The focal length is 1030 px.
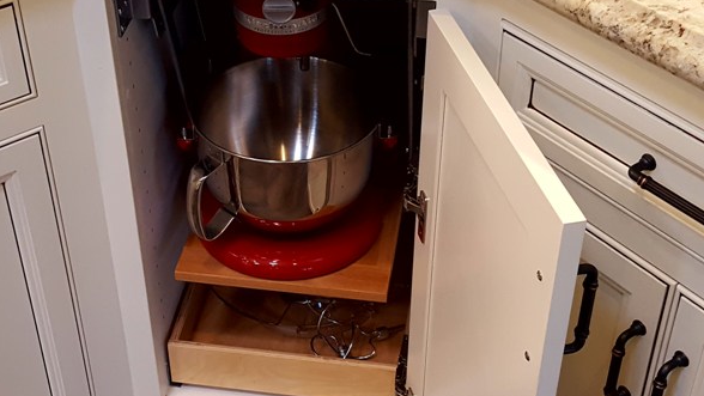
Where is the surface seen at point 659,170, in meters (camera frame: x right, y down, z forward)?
(0.27, -0.02, 0.92)

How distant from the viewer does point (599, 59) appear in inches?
36.4

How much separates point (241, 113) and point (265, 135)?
0.05m

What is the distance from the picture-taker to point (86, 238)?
1.27 meters

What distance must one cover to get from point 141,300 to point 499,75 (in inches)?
22.9

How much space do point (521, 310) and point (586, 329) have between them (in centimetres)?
18

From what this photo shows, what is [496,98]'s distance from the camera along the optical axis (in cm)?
89

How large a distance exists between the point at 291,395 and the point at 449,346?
0.41m

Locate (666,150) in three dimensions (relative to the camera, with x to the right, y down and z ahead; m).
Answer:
(0.27, -0.04, 0.90)

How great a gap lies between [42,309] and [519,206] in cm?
69

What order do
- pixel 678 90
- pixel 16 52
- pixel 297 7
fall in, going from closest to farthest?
pixel 678 90 → pixel 16 52 → pixel 297 7

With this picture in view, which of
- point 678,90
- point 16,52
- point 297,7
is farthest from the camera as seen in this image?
point 297,7

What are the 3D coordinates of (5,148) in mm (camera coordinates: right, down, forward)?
(-385, -55, 1121)

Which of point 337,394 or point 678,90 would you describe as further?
point 337,394

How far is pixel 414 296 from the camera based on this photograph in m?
1.28

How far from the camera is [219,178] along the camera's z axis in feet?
4.52

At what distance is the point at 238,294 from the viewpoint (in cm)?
158

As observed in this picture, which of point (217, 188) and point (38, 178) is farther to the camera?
point (217, 188)

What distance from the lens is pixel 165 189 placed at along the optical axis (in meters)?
1.42

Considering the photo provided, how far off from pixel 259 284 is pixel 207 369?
161 millimetres

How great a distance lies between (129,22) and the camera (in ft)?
3.97

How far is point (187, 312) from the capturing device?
151cm

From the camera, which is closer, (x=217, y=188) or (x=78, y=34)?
(x=78, y=34)
